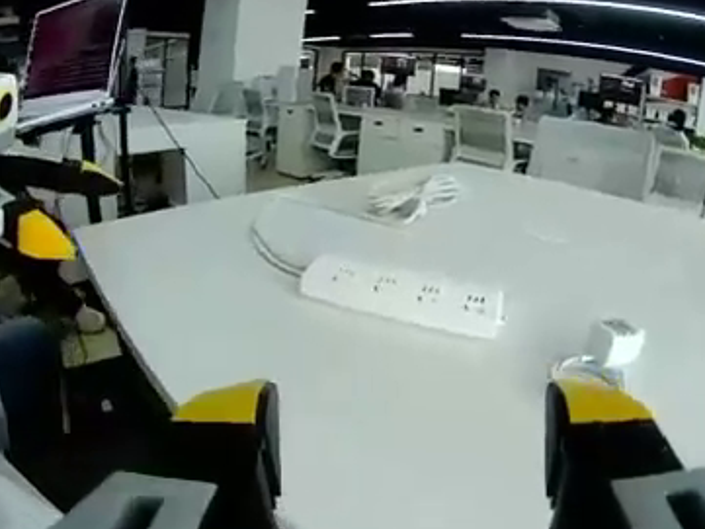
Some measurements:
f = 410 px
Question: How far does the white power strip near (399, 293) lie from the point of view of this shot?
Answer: ~39.3 centimeters

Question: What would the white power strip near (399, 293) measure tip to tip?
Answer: ~20.3 centimeters

